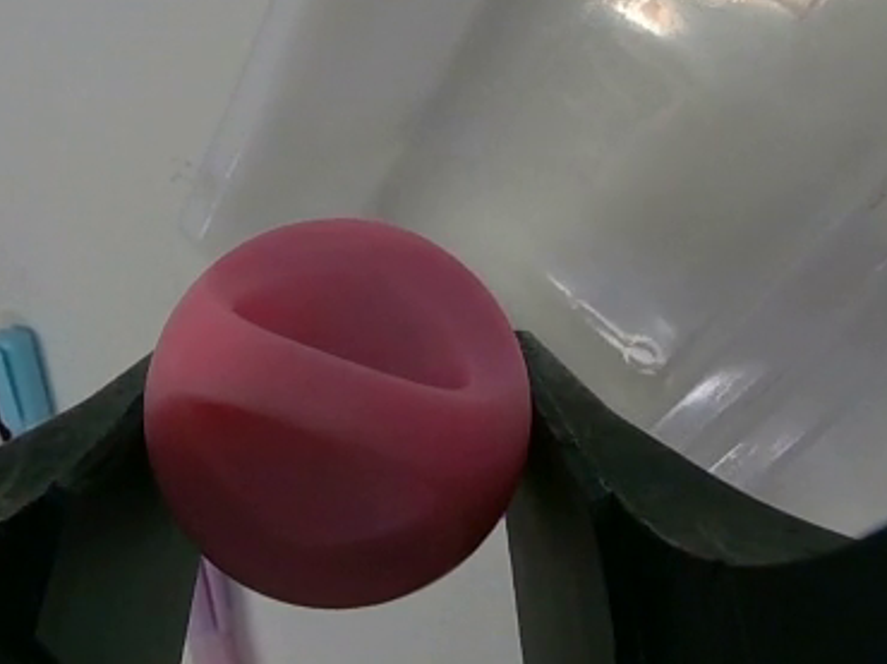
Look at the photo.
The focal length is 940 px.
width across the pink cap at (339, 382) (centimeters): 4
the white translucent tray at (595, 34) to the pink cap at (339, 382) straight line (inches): 6
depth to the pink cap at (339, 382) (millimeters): 99
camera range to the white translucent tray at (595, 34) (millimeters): 236
